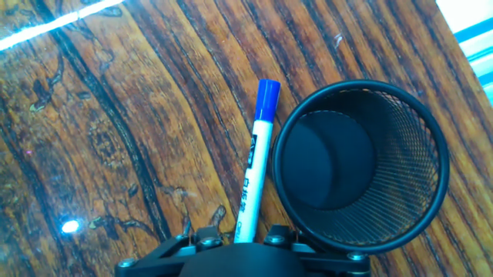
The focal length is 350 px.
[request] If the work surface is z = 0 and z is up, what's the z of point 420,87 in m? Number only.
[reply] 0.000
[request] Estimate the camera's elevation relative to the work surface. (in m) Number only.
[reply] 0.277
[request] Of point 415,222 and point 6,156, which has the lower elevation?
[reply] point 6,156
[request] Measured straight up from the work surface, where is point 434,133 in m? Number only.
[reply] 0.096
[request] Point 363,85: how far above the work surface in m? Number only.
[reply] 0.092
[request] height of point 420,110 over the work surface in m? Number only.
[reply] 0.098
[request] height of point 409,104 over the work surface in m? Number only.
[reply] 0.095
